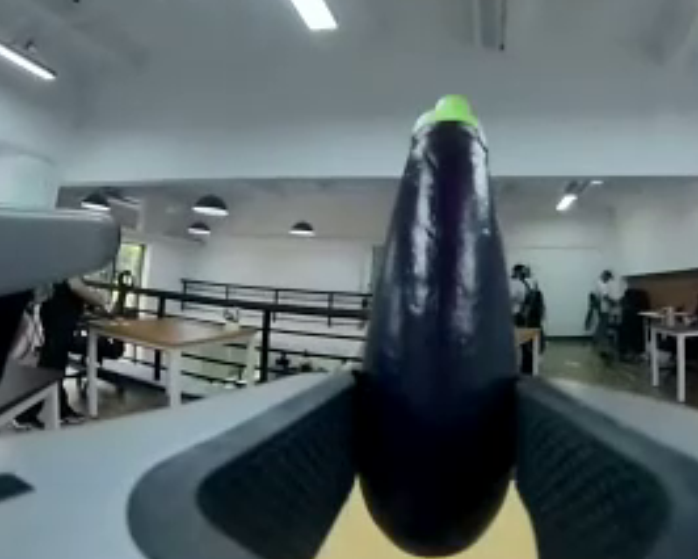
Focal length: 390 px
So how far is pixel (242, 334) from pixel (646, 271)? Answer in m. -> The Euclidean distance from pixel (242, 334) to pixel (646, 271) measures 5.871 m.
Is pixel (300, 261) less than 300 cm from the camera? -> No.
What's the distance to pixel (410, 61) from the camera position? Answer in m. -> In this image, the depth of pixel (410, 61) is roughly 3.376 m.
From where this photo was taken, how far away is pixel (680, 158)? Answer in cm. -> Pixel (680, 158) has a depth from the camera of 254.4 cm.
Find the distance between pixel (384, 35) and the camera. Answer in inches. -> From where the picture was taken, pixel (384, 35) is about 135.9 in away.
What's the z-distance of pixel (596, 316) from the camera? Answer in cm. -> The camera sees pixel (596, 316) at a depth of 568.7 cm.
